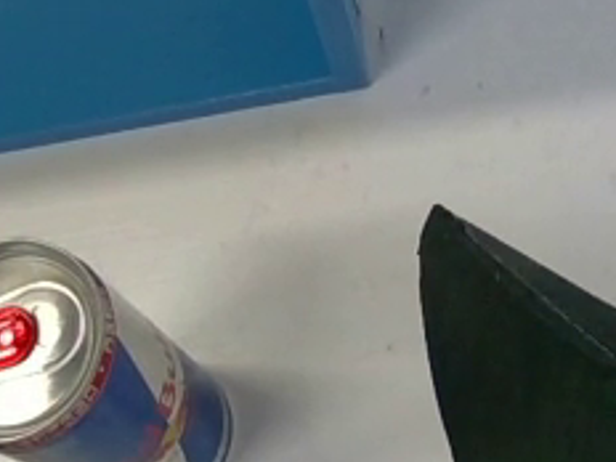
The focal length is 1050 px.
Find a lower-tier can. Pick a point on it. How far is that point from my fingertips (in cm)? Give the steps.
Where the fingertips would meet: pixel (117, 241), depth ≈ 14.9 cm
Lower-tier can: pixel (41, 367), depth ≈ 25.2 cm
Forward = object depth - fingertip depth = 25.2 - 14.9 = 10.3 cm
Right of the fingertips ≈ -2.2 cm
Down from the fingertips ≈ 4.3 cm
Straight-line distance = √(forward² + right² + down²) = √(10.3² + (-2.2)² + 4.3²) = 11.4 cm
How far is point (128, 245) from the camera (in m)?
0.41
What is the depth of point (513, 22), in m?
0.40
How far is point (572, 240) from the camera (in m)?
0.35
